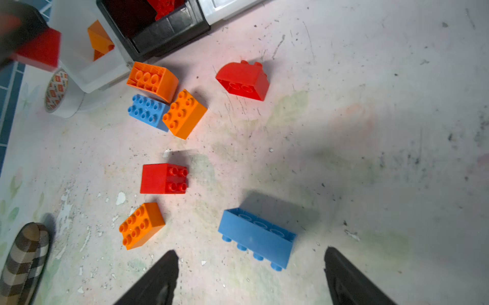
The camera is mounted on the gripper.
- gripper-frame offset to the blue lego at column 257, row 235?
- Right by 0.8 cm, down by 2.8 cm and forward by 3.6 cm
